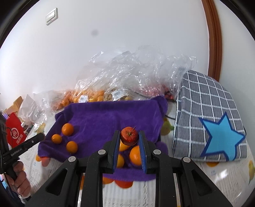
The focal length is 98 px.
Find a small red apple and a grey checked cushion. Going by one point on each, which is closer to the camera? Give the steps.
Small red apple: pixel (129, 135), depth ≈ 11.6 cm
Grey checked cushion: pixel (207, 114), depth ≈ 21.2 cm
Compare the depths: 11.6 < 21.2
Closer: small red apple
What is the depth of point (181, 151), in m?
0.163
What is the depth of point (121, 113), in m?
0.308
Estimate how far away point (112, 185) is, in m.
0.149
